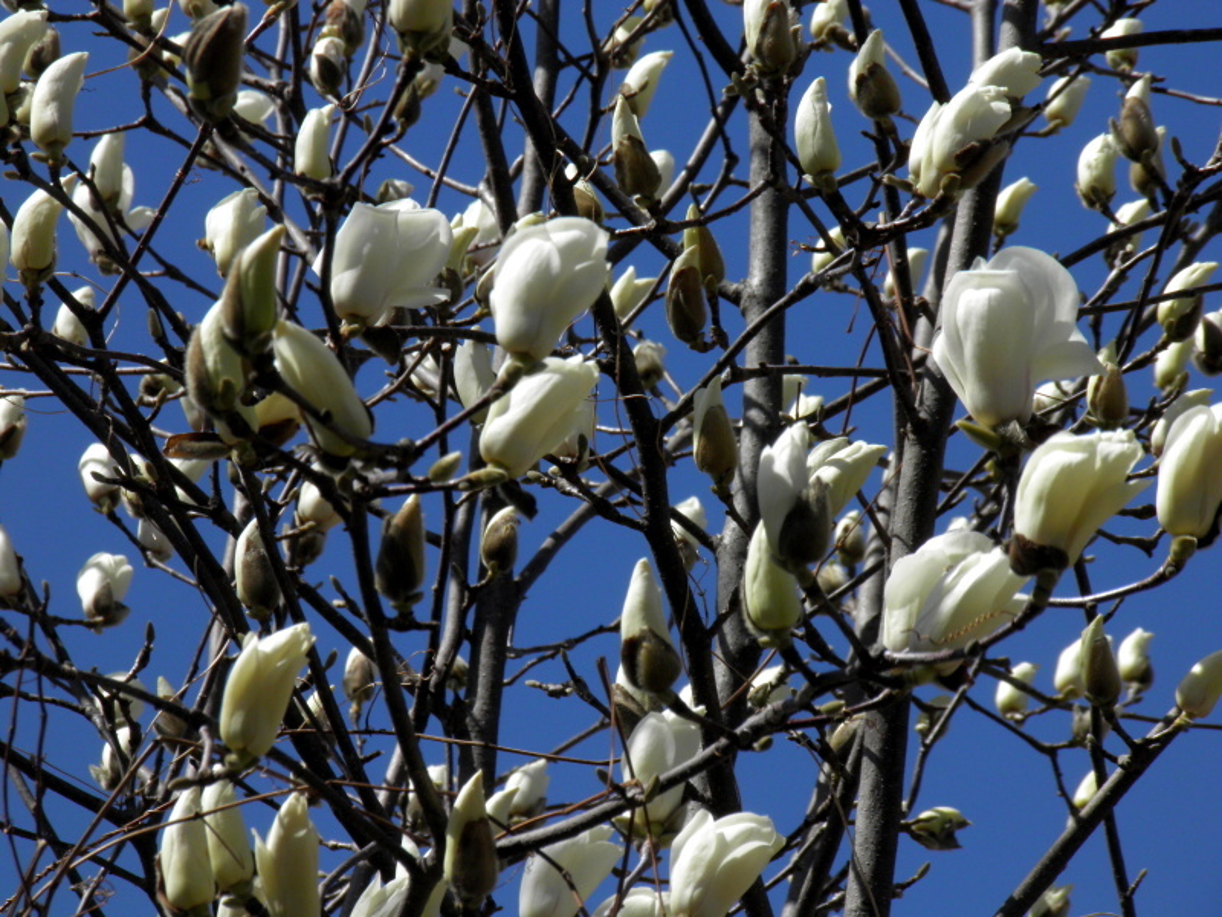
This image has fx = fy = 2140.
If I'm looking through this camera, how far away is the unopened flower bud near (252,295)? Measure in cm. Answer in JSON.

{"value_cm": 85.2}

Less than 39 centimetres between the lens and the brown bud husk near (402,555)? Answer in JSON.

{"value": false}

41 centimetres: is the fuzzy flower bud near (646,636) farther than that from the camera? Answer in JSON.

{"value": true}

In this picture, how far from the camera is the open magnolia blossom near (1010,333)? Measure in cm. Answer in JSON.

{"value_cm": 94.1}

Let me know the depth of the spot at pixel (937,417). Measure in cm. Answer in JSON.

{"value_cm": 130.7}

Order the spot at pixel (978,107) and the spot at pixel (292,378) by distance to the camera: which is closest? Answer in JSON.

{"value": "spot at pixel (292,378)"}

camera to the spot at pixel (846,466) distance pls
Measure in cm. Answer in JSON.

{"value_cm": 109.3}

